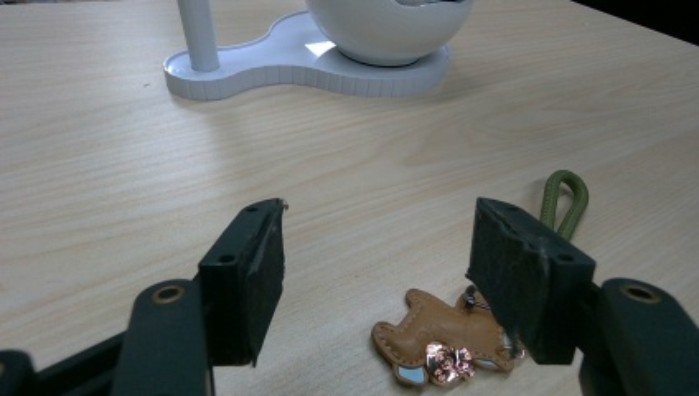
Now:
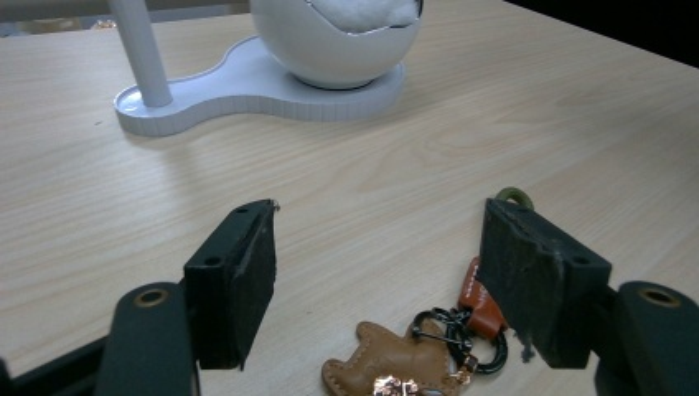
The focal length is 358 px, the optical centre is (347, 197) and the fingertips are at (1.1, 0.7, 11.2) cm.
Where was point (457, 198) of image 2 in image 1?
[507, 179]
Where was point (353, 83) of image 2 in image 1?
[399, 60]
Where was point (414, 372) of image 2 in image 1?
[467, 341]
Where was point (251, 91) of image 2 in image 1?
[297, 62]
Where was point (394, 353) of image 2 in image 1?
[446, 322]
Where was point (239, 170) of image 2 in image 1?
[284, 137]
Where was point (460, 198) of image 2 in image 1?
[510, 179]
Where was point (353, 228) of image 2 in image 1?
[400, 199]
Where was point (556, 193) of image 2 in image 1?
[611, 181]
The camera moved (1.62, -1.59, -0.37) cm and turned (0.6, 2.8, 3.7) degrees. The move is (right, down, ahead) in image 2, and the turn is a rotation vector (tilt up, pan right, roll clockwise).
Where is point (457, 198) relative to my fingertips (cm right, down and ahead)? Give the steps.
Same point in image 1: (507, 179)
Lens distortion: small
Without the rotation = (507, 179) rotated by (-0.6, -2.8, -3.7) degrees = (485, 174)
Disparity in x = 485 - 457 = 28 px
Pixels from centre = 485 - 347 = 138 px
Depth = (focal length · move right - pixels from centre · move ahead) / disparity = (358 · 1.62 - 138 · (-0.37)) / 28 = (579.96 - (-51.06)) / 28 = 631.02 / 28 = 22.5 cm
Right of the camera = (x - centre x) · depth / focal length = (457 - 347) · 22.5 / 358 = 6.9 cm
Down from the camera = (y - centre y) · depth / focal length = (198 - 197) · 22.5 / 358 = 0.1 cm
Offset = (right, down, depth) - fingertips = (6.9, 0.1, 22.5) - (1.1, 0.7, 11.2) = (5.8, -0.6, 11.3) cm
Would closing now pinch that exact spot? no
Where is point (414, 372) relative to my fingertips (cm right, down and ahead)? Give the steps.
Same point in image 1: (467, 341)
Lens distortion: small
Without the rotation = (467, 341) rotated by (-0.6, -2.8, -3.7) degrees = (457, 336)
Disparity in x = 457 - 414 = 43 px
Pixels from centre = 457 - 347 = 110 px
Depth = (focal length · move right - pixels from centre · move ahead) / disparity = (358 · 1.62 - 110 · (-0.37)) / 43 = (579.96 - (-40.7)) / 43 = 620.66 / 43 = 14.4 cm
Right of the camera = (x - centre x) · depth / focal length = (414 - 347) · 14.4 / 358 = 2.7 cm
Down from the camera = (y - centre y) · depth / focal length = (372 - 197) · 14.4 / 358 = 7.0 cm
Offset = (right, down, depth) - fingertips = (2.7, 7.0, 14.4) - (1.1, 0.7, 11.2) = (1.6, 6.3, 3.2) cm
Would closing now pinch that exact spot? no
